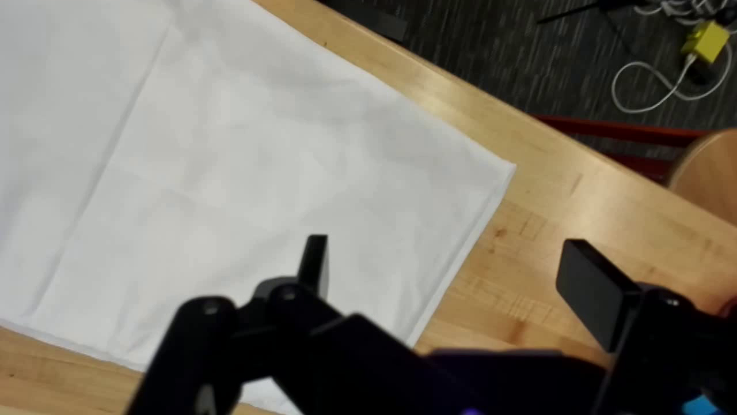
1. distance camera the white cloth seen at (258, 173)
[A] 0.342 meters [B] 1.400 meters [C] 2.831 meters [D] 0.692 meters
[A]
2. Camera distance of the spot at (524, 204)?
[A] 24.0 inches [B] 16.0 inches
[B]
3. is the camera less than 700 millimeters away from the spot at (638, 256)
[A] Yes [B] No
[A]
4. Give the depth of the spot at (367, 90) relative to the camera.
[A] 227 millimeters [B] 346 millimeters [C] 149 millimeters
[B]
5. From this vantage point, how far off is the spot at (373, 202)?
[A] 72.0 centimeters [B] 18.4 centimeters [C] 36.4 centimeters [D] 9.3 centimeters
[C]
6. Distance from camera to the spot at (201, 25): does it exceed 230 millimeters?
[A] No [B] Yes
[B]
